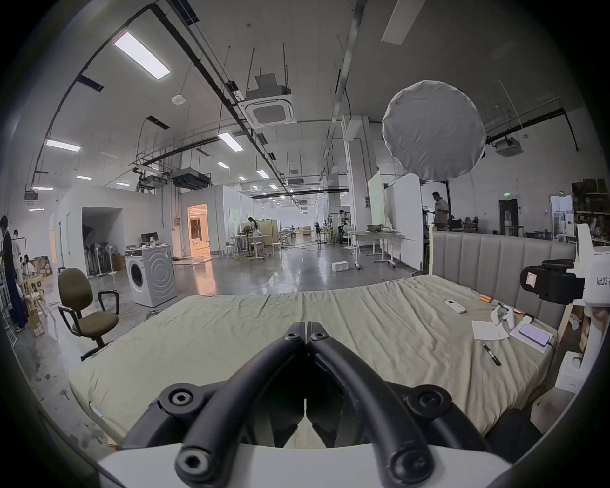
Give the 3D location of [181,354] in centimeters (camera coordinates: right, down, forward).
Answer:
(-48.4, 43.1, 51.4)

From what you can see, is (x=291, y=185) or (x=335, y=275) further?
(x=291, y=185)

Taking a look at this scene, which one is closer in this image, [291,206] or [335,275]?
[335,275]

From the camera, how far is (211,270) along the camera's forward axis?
14.822ft

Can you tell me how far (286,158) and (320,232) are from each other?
4154mm

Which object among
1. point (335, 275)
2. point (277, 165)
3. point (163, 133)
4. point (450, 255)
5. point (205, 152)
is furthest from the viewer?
point (277, 165)

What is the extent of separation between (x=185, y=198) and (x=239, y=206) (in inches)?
100.42

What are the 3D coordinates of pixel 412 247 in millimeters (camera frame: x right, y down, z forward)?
(1980, 53, 2971)

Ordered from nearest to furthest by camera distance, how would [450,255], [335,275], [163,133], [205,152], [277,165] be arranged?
1. [450,255]
2. [335,275]
3. [163,133]
4. [205,152]
5. [277,165]

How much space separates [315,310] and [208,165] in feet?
27.398

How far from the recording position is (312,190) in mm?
8005

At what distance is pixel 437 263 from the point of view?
3.770ft

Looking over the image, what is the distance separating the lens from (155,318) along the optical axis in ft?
2.555

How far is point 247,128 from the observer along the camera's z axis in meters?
4.186

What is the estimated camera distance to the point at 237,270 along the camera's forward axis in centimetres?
443.8

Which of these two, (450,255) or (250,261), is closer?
(450,255)

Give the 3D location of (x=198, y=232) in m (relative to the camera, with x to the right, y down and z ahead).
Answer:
(-4.646, -0.541, 7.031)

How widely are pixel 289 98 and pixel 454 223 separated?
170.85 inches

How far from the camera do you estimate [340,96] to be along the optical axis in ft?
11.826

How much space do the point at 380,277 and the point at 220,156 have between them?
26.255ft

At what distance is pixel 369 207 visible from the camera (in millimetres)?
5915

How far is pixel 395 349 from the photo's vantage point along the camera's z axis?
52.2 cm

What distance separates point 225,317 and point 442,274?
1483 mm
